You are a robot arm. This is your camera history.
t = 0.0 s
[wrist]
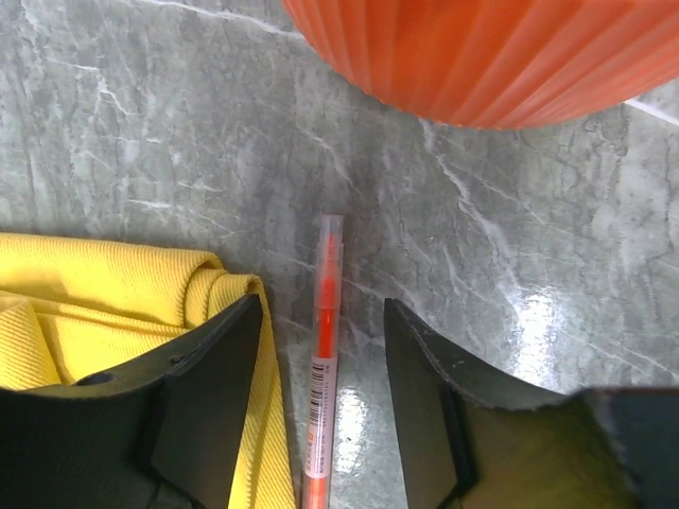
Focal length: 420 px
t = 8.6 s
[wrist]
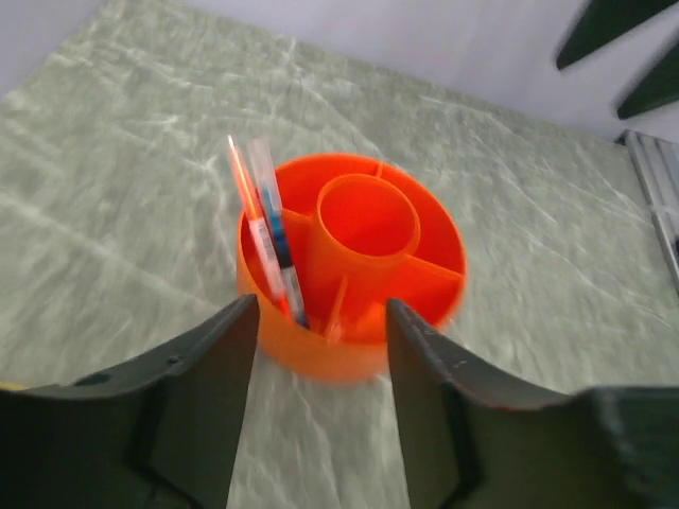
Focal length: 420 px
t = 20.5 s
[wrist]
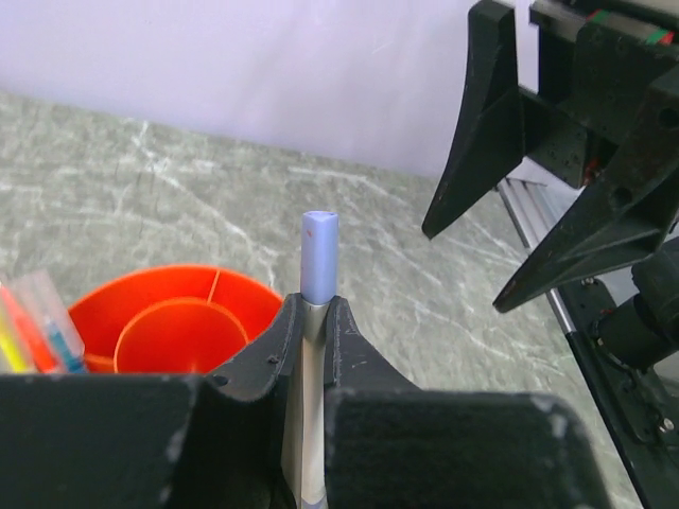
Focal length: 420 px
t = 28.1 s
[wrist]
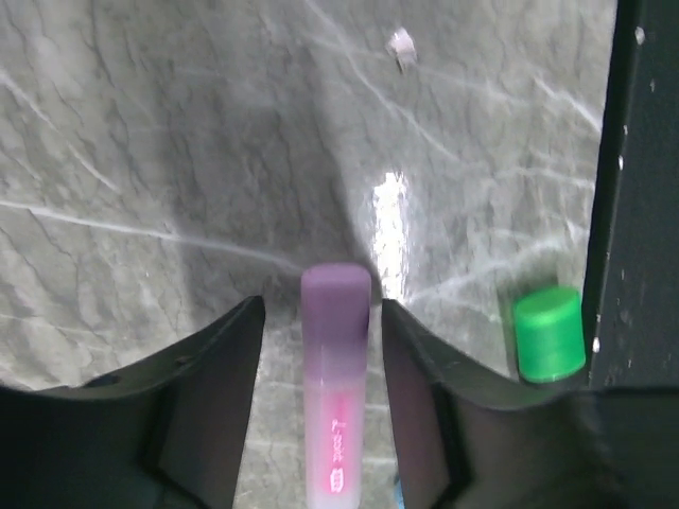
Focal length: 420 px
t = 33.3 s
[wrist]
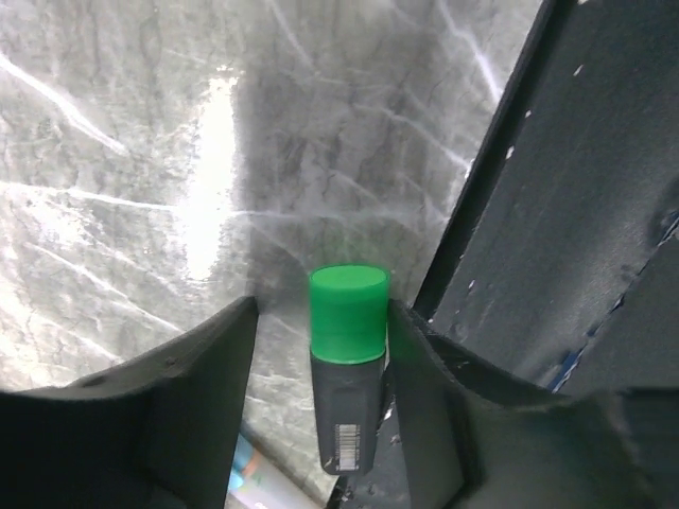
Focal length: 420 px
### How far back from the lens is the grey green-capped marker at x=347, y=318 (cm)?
13.3

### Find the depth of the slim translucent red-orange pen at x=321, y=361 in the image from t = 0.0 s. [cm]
15.3

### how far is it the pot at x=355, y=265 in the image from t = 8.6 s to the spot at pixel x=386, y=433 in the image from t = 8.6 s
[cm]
14.0

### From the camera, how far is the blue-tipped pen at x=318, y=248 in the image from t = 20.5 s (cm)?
13.6

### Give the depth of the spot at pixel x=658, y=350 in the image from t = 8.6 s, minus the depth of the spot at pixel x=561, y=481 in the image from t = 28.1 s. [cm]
36.1

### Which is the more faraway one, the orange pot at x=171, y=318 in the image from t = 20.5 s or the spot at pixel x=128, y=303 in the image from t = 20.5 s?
spot at pixel x=128, y=303 in the image from t = 20.5 s

